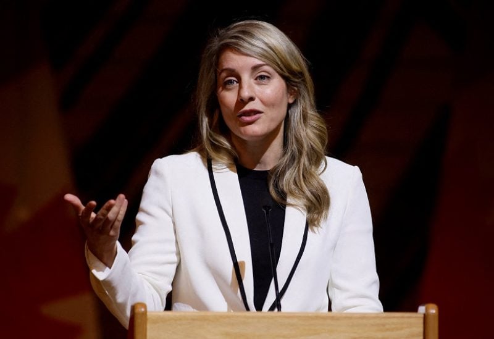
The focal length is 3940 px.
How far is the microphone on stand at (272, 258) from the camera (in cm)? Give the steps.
Edges: (268, 205), (275, 308)
Actual size ≈ 18.7 cm
Size in the image = √((275 - 268)² + (308 - 205)²) = 103 px
Distance from the camera = focal length · actual size / size in the image = 3940 · 18.7 / 103 = 715.3 cm
